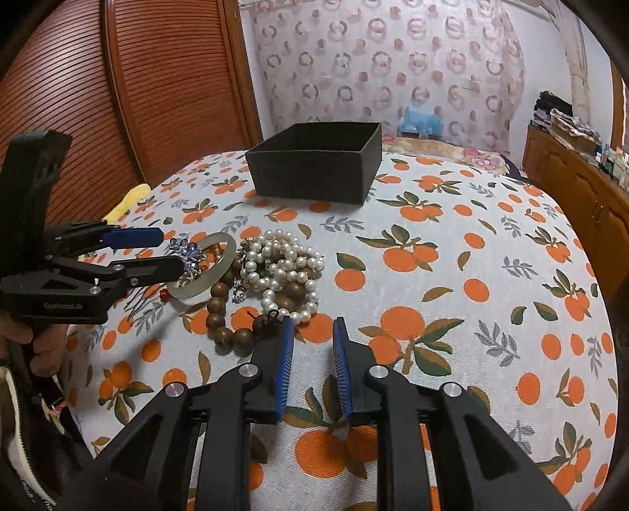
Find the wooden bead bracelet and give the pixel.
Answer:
(224, 311)

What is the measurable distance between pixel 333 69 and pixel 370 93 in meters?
0.38

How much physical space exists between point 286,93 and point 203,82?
4.055 ft

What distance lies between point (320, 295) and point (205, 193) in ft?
0.82

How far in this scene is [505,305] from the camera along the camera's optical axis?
0.427 feet

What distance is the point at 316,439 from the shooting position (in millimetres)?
98

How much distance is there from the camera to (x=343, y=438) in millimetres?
97

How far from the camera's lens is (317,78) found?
164.9 cm

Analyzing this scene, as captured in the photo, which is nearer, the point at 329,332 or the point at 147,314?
the point at 329,332

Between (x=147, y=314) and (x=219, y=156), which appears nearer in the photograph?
(x=147, y=314)

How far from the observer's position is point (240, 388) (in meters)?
0.07

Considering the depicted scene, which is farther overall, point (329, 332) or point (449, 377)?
point (329, 332)

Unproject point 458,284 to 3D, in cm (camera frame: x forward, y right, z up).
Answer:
(15.1, 10.4, -1.4)

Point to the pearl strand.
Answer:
[283,263]

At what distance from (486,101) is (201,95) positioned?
200.1cm

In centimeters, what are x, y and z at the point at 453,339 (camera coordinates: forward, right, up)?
(12.4, 8.4, -4.5)

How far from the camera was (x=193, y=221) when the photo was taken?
264 mm

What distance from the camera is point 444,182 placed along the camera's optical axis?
0.25 metres

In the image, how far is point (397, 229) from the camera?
0.20 meters
